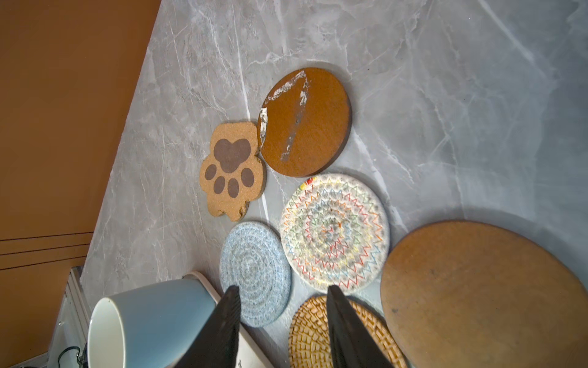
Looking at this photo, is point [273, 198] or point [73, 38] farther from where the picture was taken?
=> point [73, 38]
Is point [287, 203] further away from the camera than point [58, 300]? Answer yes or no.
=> no
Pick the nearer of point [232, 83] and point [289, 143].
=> point [289, 143]
